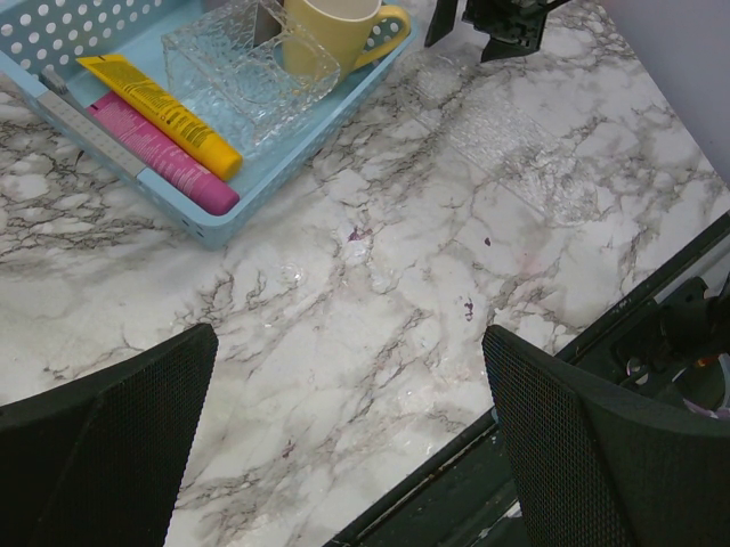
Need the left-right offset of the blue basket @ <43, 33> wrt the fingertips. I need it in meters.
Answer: left 0.237 meters
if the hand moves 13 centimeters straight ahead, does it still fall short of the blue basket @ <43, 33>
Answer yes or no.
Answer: yes
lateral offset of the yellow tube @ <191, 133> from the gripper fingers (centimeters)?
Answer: left 14.2 centimeters
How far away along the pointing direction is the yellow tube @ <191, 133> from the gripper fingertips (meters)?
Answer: approximately 0.251 meters
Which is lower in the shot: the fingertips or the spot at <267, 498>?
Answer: the spot at <267, 498>
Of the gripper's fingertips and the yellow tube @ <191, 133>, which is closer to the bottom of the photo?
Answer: the gripper's fingertips
